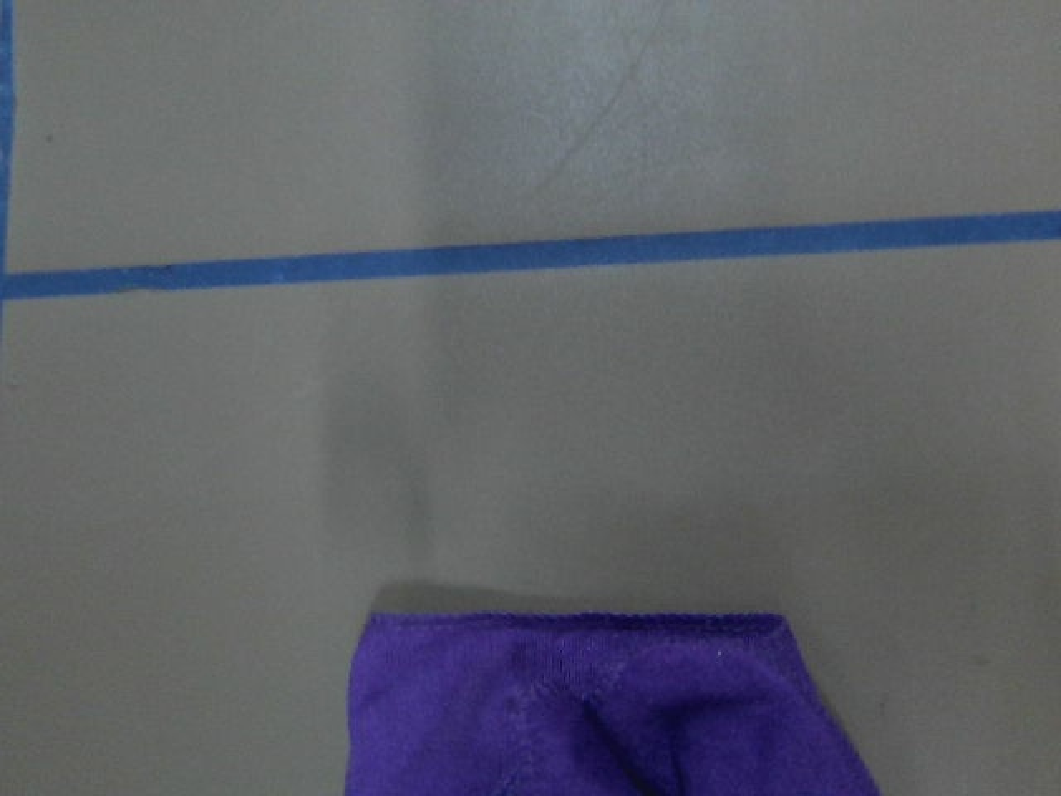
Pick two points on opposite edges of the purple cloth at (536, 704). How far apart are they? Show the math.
Real size ≈ 14.4 cm
Endpoints: (350, 704), (821, 704)
Apparent size = 821 - 350 = 471 px
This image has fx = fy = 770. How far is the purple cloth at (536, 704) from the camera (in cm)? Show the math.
Distance from the camera = focal length * real size / apparent size = 770 * 14.4 / 471 = 23.5 cm
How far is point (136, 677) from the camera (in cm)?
26.5
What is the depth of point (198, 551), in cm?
26.8
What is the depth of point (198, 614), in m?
0.27
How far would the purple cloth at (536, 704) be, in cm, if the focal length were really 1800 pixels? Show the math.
Distance from the camera = focal length * real size / apparent size = 1800 * 14.4 / 471 = 55.0 cm
